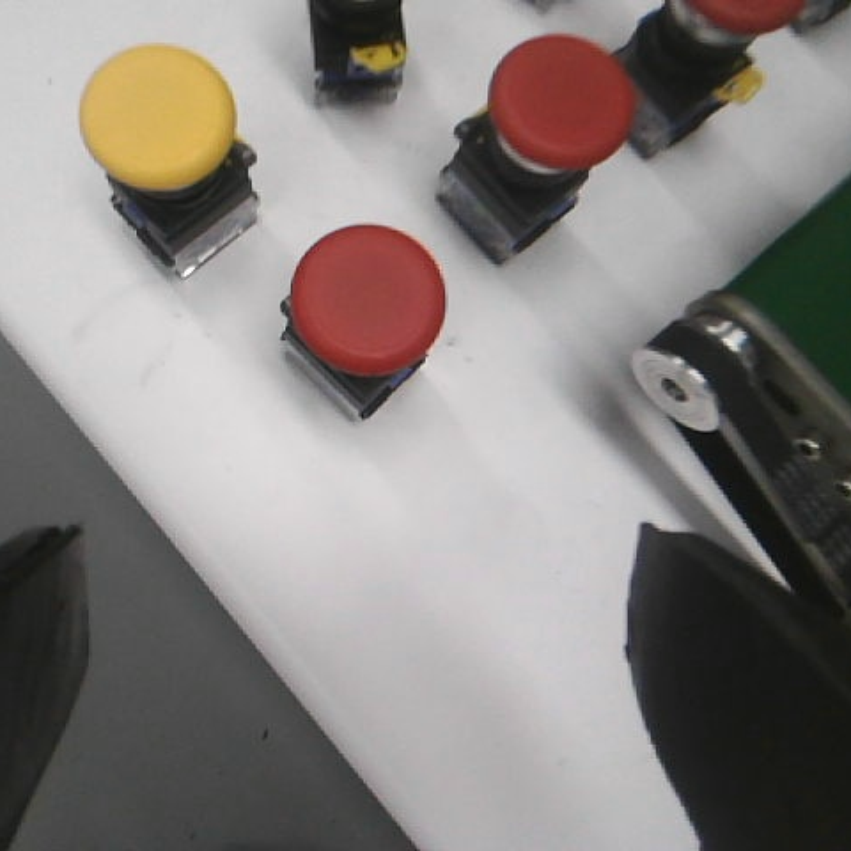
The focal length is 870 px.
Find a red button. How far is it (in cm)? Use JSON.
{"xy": [369, 293], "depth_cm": 20.9}
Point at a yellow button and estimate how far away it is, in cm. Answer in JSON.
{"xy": [156, 105], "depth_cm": 21.2}
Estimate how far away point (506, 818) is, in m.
0.256
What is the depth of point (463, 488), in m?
0.274
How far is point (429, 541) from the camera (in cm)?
27.0
